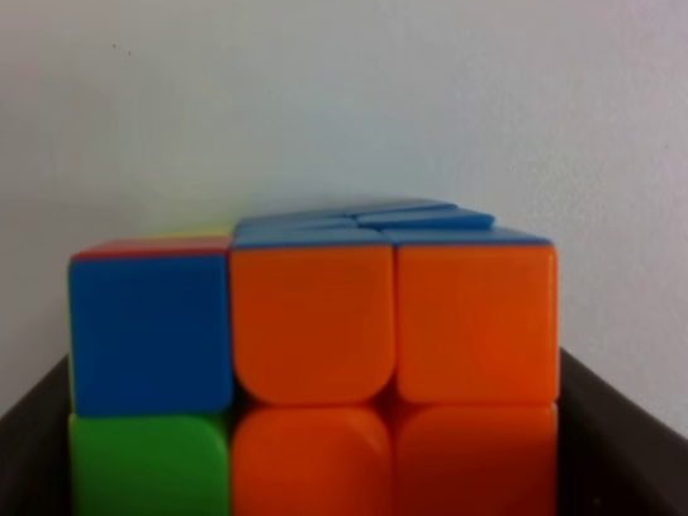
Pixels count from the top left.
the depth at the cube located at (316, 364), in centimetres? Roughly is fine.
8 centimetres

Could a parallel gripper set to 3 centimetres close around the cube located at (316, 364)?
Yes

